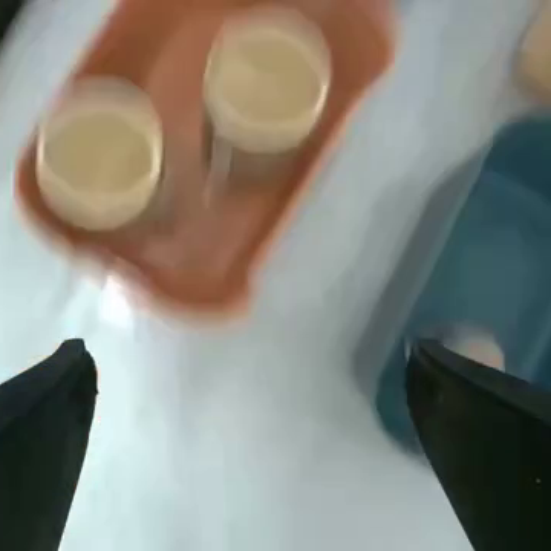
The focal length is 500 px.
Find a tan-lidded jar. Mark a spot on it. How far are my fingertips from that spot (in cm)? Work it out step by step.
Where the fingertips would meet: at (249, 366), depth ~ 11.0 cm
Tan-lidded jar: at (98, 143), depth ~ 22.4 cm
Forward = object depth - fingertip depth = 22.4 - 11.0 = 11.4 cm
Right of the fingertips ~ -5.8 cm
Down from the fingertips ~ -8.1 cm
Straight-line distance = sqrt(forward**2 + right**2 + down**2) = sqrt(11.4**2 + (-5.8)**2 + (-8.1)**2) = 15.1 cm
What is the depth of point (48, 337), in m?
0.338
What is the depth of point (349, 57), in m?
0.298
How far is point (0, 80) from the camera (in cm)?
33.8
